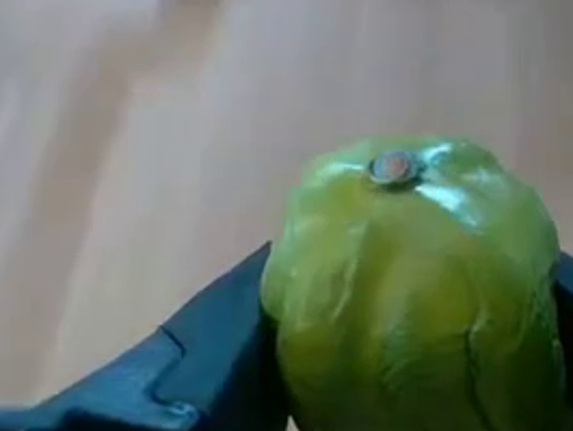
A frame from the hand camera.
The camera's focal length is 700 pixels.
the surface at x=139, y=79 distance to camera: 44 centimetres.
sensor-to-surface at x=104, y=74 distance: 45 centimetres.
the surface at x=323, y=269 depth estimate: 8 centimetres.
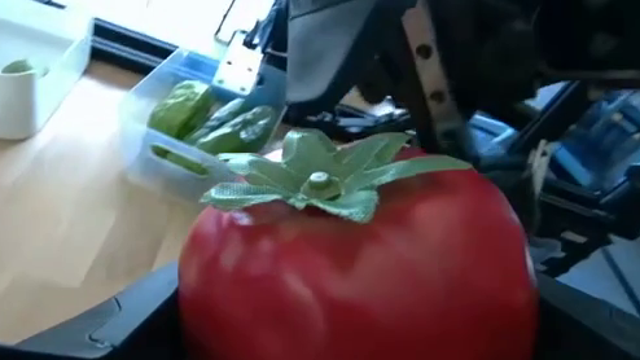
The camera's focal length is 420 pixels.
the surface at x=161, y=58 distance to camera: 56 centimetres.
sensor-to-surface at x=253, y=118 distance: 45 centimetres.
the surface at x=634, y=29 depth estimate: 14 centimetres.
